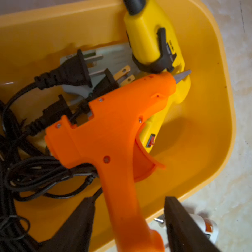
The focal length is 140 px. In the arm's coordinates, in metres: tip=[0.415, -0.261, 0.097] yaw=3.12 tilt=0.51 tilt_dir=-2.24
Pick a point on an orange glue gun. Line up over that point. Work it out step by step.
Orange glue gun: pixel (112, 131)
Going straight down, the gripper lands at: (128, 204)
Error right in the image ≈ -0.010 m
Error up in the image ≈ 0.047 m
Image right, in the arm's axes = (cos(yaw), sin(yaw)) = (cos(3.12), sin(3.12)) = (-1.000, 0.022)
Image up, in the arm's axes = (-sin(yaw), cos(yaw)) = (-0.022, -1.000)
Move = error right * image right + error up * image up = -0.010 * (-1.000, 0.022) + 0.047 * (-0.022, -1.000) = (0.009, -0.047) m
Target = tip + move = (0.415, -0.261) + (0.009, -0.047) = (0.424, -0.308) m
Length of the move = sqrt(0.009^2 + (-0.047)^2) = 0.048 m
Already lined up (within 0.02 m)? 0.048 >= 0.02, so no
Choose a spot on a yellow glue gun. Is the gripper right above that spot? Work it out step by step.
Yellow glue gun: pixel (149, 43)
Going straight down, the gripper lands at: (128, 204)
Error right in the image ≈ 0.023 m
Error up in the image ≈ 0.109 m
Image right, in the arm's axes = (cos(yaw), sin(yaw)) = (cos(3.12), sin(3.12)) = (-1.000, 0.022)
Image up, in the arm's axes = (-sin(yaw), cos(yaw)) = (-0.022, -1.000)
Move = error right * image right + error up * image up = 0.023 * (-1.000, 0.022) + 0.109 * (-0.022, -1.000) = (-0.025, -0.108) m
Target = tip + move = (0.415, -0.261) + (-0.025, -0.108) = (0.390, -0.369) m
Length of the move = sqrt((-0.025)^2 + (-0.108)^2) = 0.111 m
Lined up (within 0.02 m)? 0.111 >= 0.02, so no
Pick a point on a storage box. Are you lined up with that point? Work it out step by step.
Storage box: pixel (215, 108)
Going straight down, the gripper lands at: (128, 204)
Error right in the image ≈ 0.112 m
Error up in the image ≈ 0.062 m
Image right, in the arm's axes = (cos(yaw), sin(yaw)) = (cos(3.12), sin(3.12)) = (-1.000, 0.022)
Image up, in the arm's axes = (-sin(yaw), cos(yaw)) = (-0.022, -1.000)
Move = error right * image right + error up * image up = 0.112 * (-1.000, 0.022) + 0.062 * (-0.022, -1.000) = (-0.113, -0.060) m
Target = tip + move = (0.415, -0.261) + (-0.113, -0.060) = (0.302, -0.321) m
Length of the move = sqrt((-0.113)^2 + (-0.060)^2) = 0.128 m
Lined up (within 0.02 m)? 0.128 >= 0.02, so no
